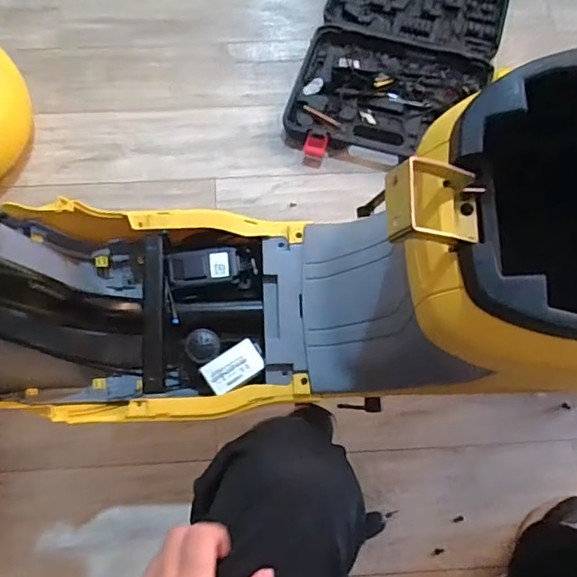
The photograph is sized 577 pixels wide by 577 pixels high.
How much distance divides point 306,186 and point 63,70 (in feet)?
2.091

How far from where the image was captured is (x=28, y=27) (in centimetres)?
130.0

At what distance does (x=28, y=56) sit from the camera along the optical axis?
4.131 feet

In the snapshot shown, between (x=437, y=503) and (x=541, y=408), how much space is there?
0.893 feet

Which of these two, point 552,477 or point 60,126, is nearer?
point 552,477

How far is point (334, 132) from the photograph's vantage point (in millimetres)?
1149

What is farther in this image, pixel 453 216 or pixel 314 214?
pixel 314 214

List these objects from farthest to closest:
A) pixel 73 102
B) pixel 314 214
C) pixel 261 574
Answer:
1. pixel 73 102
2. pixel 314 214
3. pixel 261 574

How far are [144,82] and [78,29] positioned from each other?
22.1 cm

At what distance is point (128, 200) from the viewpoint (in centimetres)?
105.4

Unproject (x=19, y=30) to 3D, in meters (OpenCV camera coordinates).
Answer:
(-0.625, -0.592, 1.286)

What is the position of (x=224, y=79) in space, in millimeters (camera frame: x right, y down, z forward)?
(-150, -481, 1291)

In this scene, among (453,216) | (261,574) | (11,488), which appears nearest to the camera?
(261,574)

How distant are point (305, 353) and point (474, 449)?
1.263ft

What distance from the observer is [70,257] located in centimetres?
76.1

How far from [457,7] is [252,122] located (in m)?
0.589

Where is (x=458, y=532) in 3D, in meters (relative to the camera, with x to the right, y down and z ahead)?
(0.281, 0.402, 0.832)

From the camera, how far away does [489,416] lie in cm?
96.2

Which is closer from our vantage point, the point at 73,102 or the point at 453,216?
the point at 453,216

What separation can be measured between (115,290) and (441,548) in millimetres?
665

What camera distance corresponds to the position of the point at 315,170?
1.158 meters

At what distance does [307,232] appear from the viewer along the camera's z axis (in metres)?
0.753

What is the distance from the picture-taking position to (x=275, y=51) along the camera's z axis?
4.292ft
